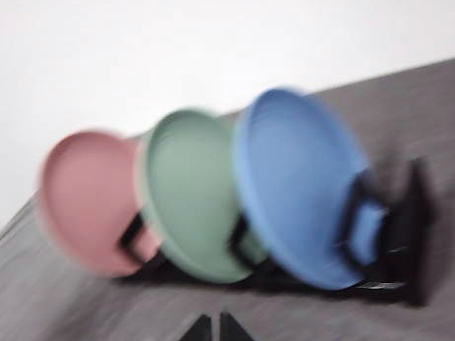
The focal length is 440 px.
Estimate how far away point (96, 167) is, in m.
0.598
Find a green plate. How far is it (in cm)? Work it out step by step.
Pixel: (184, 174)
Endpoints: (178, 111), (199, 277)
Apparent size = √((199 − 178)² + (277 − 111)²) = 167 px
Physical size ≈ 18.0 cm
Depth = focal length × physical size / apparent size = 440 × 18.0 / 167 = 47.4 cm
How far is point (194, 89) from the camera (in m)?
0.882
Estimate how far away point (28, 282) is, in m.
0.749
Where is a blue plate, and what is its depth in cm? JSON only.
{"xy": [298, 159], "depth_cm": 44.5}
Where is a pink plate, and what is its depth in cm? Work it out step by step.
Pixel: (88, 204)
Endpoints: (86, 132), (90, 269)
Apparent size = √((90 − 86)² + (269 − 132)²) = 137 px
Physical size ≈ 18.2 cm
Depth = focal length × physical size / apparent size = 440 × 18.2 / 137 = 58.5 cm
